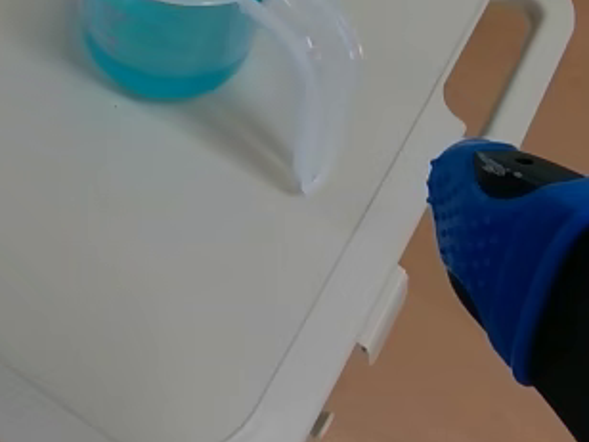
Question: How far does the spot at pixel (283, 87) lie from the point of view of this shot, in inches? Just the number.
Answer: 13.4

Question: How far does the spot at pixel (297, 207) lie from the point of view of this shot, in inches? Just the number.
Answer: 12.6

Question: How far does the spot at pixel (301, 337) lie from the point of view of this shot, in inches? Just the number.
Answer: 11.9

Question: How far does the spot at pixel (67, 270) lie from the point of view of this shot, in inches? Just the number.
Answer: 11.3

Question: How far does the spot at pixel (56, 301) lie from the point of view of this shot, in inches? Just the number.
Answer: 11.1

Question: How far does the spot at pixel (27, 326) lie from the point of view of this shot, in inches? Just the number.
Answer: 10.8

